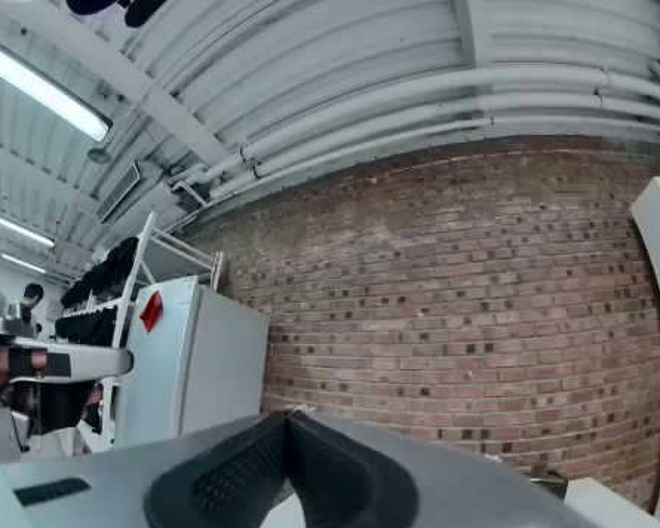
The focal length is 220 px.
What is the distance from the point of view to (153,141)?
1533 millimetres

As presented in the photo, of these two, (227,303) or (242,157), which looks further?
(242,157)

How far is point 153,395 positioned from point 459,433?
1234mm

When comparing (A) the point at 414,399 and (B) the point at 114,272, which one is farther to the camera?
(B) the point at 114,272

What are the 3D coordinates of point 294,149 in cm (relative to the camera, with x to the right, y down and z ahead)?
(-21.6, -78.0, 144.6)

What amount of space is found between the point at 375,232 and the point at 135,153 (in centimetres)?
226.8

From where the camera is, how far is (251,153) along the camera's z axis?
4.593ft

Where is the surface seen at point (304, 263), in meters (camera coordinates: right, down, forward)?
(-0.152, -0.007, 1.362)

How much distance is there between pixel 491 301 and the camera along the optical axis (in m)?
0.919

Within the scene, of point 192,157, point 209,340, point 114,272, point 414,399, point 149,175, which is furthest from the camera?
point 192,157

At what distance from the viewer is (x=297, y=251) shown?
142.5 cm

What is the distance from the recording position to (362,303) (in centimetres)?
112.7

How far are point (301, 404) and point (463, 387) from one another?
75.6cm

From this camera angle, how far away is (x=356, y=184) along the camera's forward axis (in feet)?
4.894

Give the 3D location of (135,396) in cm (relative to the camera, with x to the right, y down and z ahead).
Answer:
(-79.5, 53.9, 60.3)

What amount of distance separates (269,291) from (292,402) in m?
0.688

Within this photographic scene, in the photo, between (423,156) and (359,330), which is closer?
(359,330)

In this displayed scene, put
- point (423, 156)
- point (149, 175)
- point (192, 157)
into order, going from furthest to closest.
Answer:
point (192, 157) > point (149, 175) > point (423, 156)

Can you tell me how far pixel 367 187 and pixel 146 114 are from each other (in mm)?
1834

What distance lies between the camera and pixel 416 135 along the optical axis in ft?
4.255

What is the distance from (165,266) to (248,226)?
72.6 cm

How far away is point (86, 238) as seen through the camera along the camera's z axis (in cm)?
239.7

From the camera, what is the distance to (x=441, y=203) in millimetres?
1212
